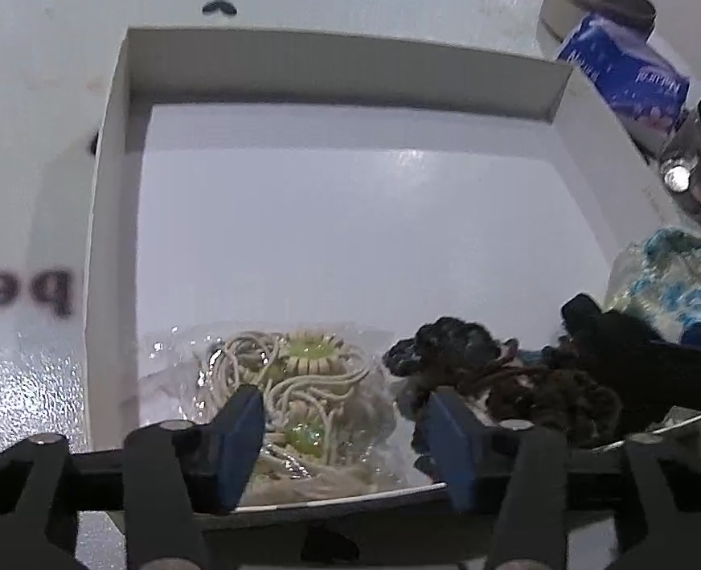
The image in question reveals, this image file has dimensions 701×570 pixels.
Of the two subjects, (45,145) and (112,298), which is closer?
(112,298)

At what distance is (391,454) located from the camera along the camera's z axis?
0.24 metres

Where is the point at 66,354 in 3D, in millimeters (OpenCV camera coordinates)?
(-128, 32, 249)

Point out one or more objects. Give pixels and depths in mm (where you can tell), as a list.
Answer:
- round tin (598,3): 469 mm
- blue tissue pack (629,75): 433 mm
- blue-and-white patterned pouch (670,277): 290 mm
- shallow white tray (110,188)
- black cloth (598,326): 281 mm
- green flower (300,382): 233 mm

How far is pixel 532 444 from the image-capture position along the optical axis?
9.5cm

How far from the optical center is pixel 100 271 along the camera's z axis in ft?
0.78

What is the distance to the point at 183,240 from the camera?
0.969 ft

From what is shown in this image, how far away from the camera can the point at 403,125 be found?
38.5 cm

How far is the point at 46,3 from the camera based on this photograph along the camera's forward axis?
0.39 metres

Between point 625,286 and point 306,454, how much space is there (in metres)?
0.20

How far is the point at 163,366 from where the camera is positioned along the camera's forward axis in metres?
0.26

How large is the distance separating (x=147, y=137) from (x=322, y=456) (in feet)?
0.71

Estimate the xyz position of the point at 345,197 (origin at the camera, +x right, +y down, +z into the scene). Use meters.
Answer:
(-0.003, -0.049, 0.337)

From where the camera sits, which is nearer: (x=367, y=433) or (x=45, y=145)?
(x=367, y=433)

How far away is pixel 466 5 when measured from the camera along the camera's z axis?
52.1 centimetres

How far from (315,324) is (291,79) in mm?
170

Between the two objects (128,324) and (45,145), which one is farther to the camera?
(45,145)

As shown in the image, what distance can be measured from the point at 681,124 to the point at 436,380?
334 millimetres
